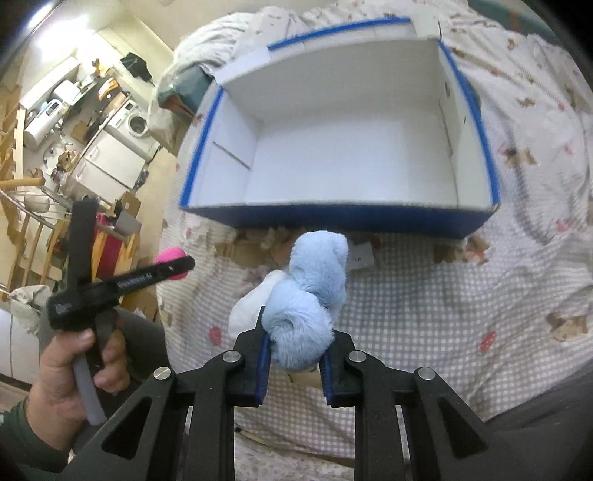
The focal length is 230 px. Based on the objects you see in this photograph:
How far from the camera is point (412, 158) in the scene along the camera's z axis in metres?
0.250

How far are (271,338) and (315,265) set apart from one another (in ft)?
0.119

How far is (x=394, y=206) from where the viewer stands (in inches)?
6.02

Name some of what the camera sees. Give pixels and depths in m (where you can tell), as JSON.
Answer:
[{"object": "fluffy blue plush", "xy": [308, 300], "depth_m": 0.090}, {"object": "blue box", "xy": [334, 218]}]

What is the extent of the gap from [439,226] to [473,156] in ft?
0.255

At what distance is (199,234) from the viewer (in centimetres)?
39.3

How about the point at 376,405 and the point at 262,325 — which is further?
the point at 262,325

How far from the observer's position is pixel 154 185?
6.145ft

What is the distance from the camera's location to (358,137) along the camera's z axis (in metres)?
0.290

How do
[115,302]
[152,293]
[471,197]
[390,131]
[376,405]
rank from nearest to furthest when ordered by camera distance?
1. [376,405]
2. [115,302]
3. [471,197]
4. [390,131]
5. [152,293]

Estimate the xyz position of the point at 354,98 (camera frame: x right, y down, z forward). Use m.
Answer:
(0.094, -0.248, 0.285)

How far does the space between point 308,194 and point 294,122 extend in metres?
0.151

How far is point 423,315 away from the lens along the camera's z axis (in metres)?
0.183

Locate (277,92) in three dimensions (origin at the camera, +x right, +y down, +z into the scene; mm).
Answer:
(-28, -265, 296)

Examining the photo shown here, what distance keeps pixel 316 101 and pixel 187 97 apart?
41.9 centimetres

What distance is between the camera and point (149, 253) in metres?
1.420

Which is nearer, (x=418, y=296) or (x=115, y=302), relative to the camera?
(x=115, y=302)

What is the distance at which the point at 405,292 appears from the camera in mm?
207
